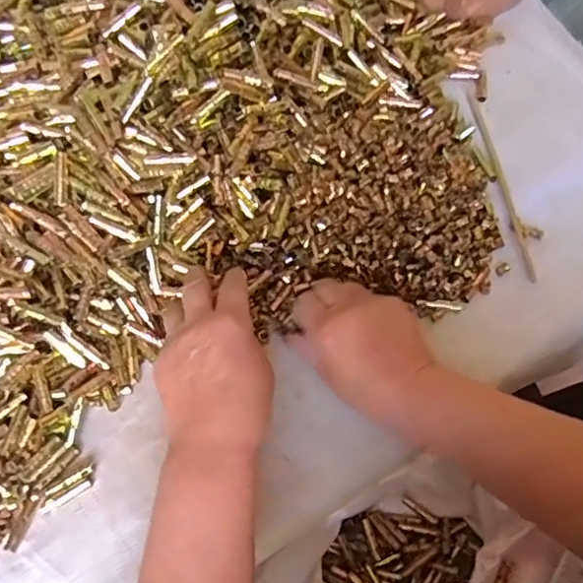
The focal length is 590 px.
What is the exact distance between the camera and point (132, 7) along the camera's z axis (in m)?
0.51

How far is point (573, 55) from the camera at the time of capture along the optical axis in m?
0.63

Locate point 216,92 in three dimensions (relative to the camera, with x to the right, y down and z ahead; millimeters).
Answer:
(-58, -153, 473)

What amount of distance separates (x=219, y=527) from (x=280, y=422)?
0.506 feet

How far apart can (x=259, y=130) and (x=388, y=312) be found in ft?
0.62

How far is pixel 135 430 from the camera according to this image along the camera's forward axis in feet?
1.53

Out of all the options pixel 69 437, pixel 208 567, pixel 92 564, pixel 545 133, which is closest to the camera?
pixel 208 567

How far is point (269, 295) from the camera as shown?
50.5 cm

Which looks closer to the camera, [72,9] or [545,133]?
[72,9]

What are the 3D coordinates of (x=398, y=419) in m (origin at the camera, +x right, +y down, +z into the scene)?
(0.077, 0.093, 0.413)

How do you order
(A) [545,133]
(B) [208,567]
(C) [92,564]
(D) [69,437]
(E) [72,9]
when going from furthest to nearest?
(A) [545,133] → (E) [72,9] → (D) [69,437] → (C) [92,564] → (B) [208,567]

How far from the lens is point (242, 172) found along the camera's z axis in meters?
0.49

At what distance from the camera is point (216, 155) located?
488mm

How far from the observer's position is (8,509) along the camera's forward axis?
1.411ft

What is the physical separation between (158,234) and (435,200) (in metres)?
0.24

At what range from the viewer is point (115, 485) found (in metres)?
0.45

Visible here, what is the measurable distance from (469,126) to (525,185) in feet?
0.26

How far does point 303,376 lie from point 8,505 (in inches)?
9.65

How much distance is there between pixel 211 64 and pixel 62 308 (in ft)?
0.74

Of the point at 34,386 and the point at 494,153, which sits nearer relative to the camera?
the point at 34,386

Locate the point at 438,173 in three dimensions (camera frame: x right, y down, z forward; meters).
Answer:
(0.128, -0.101, 0.518)

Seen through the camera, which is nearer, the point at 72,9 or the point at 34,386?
the point at 34,386

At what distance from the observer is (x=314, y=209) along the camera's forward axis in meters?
0.51
